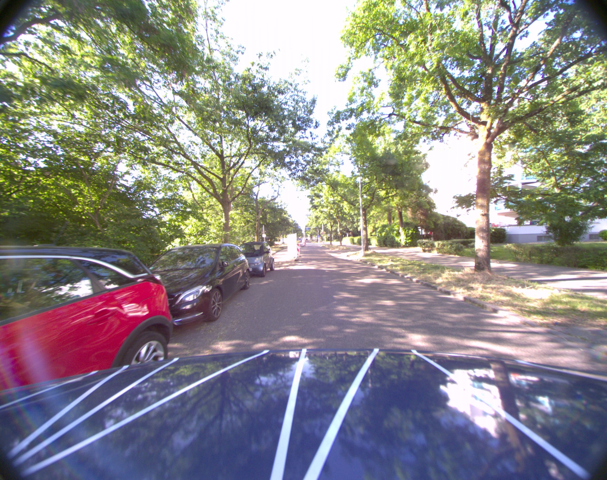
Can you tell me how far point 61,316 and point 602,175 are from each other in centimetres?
1912

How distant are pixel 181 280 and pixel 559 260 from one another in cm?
1374

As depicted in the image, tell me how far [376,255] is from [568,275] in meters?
10.7

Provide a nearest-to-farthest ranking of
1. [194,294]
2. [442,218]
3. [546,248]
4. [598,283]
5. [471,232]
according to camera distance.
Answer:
[194,294], [598,283], [546,248], [442,218], [471,232]

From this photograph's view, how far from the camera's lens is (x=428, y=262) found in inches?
502

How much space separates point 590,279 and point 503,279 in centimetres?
218

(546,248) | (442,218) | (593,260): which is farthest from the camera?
(442,218)

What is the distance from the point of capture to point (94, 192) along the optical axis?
850cm

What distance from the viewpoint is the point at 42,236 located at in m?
8.21

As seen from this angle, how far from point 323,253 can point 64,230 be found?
1916cm

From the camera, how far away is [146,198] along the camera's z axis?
32.2 ft

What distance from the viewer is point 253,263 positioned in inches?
352

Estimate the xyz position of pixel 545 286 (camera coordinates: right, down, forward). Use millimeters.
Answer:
(7125, 1306, 6318)

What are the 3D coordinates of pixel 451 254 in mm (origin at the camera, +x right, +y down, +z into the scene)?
(10536, 901, 15288)

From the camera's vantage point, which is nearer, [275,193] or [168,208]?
[168,208]

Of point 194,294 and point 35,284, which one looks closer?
point 35,284

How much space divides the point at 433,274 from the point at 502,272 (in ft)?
9.62

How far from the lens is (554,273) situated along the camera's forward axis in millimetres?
7913

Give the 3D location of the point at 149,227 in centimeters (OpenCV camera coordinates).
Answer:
(-494, -46, 681)

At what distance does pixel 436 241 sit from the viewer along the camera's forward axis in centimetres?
1883

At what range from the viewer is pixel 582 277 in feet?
23.5

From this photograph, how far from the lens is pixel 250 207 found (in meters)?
33.0

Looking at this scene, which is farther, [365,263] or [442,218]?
[442,218]
